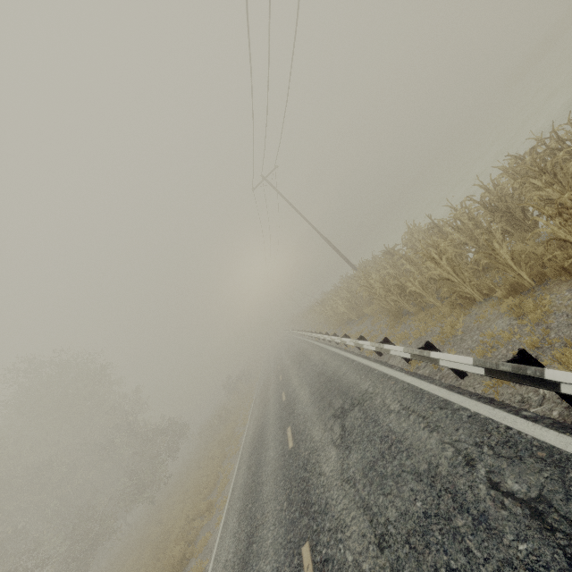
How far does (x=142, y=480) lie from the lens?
78.3 feet

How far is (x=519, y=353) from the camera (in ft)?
10.8

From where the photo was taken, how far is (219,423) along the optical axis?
32.8m

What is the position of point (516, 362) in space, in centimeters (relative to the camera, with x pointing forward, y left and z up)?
(326, -263, -87)

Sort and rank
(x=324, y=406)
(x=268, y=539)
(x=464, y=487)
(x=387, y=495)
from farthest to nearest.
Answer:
(x=324, y=406), (x=268, y=539), (x=387, y=495), (x=464, y=487)

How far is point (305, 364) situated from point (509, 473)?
14748 millimetres

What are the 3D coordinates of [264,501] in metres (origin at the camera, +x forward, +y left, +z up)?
(7.81, 0.57, -5.90)

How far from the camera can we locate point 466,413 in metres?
4.39

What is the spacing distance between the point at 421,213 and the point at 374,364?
26.9 m

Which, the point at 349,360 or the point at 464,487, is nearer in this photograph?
the point at 464,487

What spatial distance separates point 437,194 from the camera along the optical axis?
3134 cm

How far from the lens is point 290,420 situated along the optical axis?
11.3m

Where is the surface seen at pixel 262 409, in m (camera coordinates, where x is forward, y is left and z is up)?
(18.41, 1.52, -7.97)

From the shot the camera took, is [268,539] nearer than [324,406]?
Yes

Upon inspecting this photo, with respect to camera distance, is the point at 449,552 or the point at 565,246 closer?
the point at 449,552

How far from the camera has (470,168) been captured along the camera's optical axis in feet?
84.6

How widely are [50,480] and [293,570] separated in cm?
2870

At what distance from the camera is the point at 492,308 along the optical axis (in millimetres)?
6125

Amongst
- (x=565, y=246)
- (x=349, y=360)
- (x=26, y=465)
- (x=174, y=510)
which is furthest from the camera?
(x=26, y=465)

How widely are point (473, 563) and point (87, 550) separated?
28733 millimetres

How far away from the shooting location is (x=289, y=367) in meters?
21.8

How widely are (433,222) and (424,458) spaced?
856 centimetres
